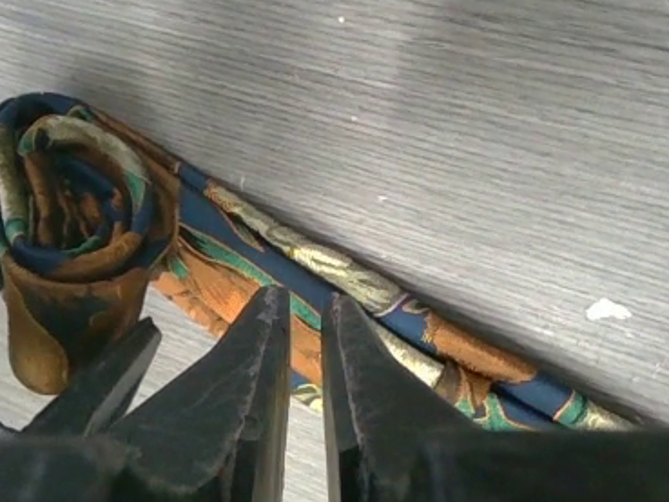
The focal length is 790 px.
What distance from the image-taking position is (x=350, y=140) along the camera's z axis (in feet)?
0.659

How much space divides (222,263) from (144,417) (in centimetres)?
14.5

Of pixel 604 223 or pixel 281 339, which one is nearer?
pixel 281 339

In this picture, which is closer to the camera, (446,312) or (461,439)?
(461,439)

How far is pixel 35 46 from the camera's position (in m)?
0.230

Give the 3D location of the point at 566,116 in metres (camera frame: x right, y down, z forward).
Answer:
(0.051, -0.030, 0.173)

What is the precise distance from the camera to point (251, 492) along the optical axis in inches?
3.20

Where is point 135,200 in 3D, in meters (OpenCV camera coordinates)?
(-0.055, -0.014, 0.215)

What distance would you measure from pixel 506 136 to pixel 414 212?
0.035 m

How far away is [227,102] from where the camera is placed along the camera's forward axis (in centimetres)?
21.1

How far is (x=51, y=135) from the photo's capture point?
0.218 metres

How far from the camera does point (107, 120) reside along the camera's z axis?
232 millimetres

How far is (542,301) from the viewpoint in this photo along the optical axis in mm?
205

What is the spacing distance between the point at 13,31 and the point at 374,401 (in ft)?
0.623

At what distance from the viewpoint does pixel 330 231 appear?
0.222 meters

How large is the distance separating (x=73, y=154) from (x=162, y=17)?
1.91 inches

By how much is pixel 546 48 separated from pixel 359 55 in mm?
44

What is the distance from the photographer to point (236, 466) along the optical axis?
0.074 metres

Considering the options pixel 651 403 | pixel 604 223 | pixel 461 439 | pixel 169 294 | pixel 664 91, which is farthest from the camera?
pixel 169 294

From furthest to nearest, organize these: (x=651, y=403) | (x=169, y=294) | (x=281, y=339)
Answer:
(x=169, y=294) > (x=651, y=403) > (x=281, y=339)

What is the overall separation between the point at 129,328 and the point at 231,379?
120 millimetres

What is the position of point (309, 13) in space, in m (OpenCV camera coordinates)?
(-0.006, -0.057, 0.185)

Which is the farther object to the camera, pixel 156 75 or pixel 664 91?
pixel 156 75
